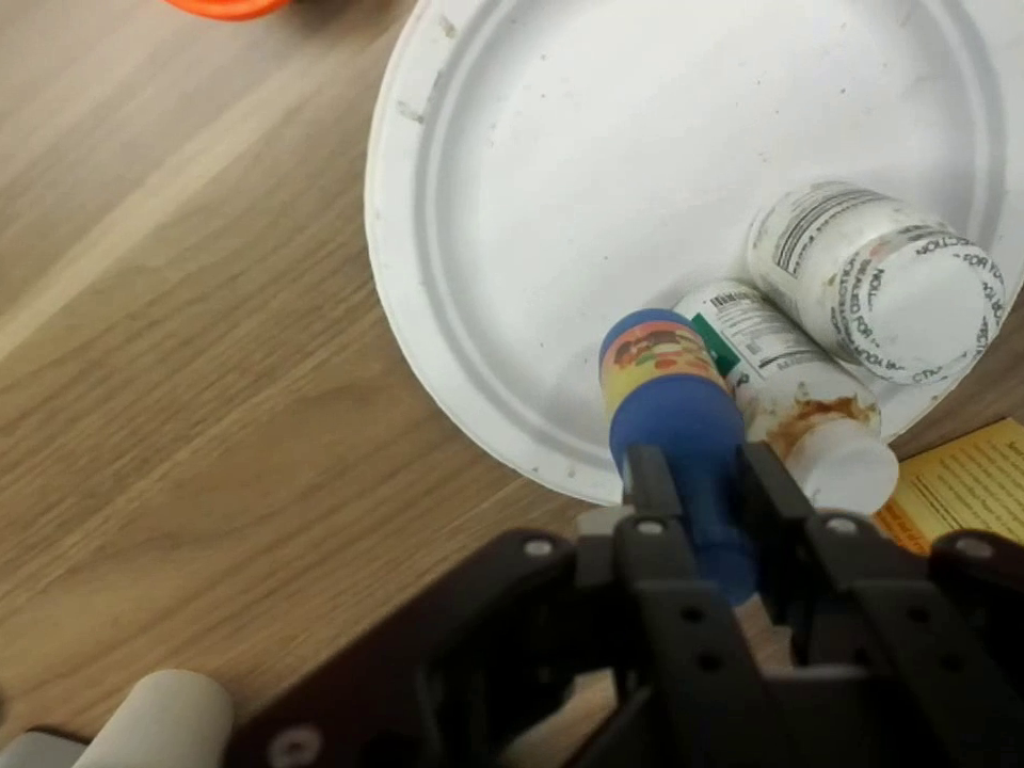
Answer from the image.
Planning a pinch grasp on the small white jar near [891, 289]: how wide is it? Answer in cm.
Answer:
4.2 centimeters.
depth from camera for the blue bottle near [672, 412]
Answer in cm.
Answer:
17.1 centimeters.
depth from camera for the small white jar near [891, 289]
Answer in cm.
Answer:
19.0 centimeters.
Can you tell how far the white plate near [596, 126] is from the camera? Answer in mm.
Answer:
254 millimeters.
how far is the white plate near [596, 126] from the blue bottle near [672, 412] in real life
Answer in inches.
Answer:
4.9 inches.
